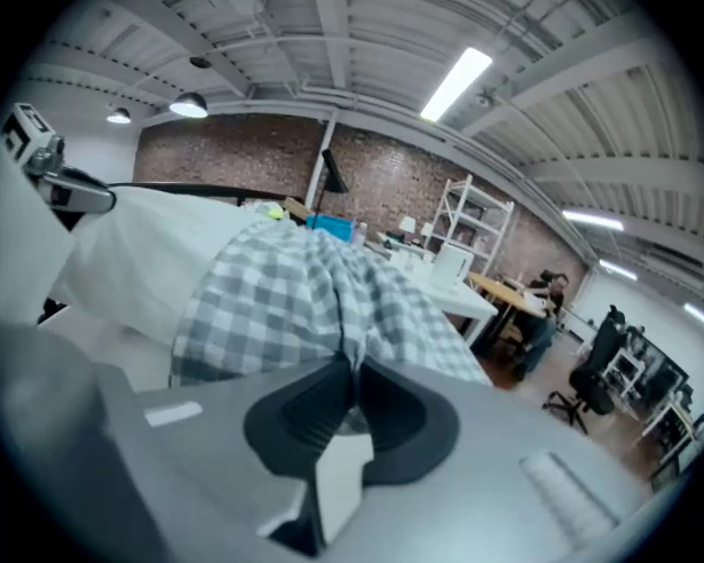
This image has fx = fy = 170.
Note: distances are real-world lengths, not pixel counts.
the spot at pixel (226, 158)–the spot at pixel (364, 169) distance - 268 cm
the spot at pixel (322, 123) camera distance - 222 cm
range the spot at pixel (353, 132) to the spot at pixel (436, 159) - 147 cm
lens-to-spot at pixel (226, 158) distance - 244 cm
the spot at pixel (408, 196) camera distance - 262 cm
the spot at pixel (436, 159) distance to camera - 235 cm
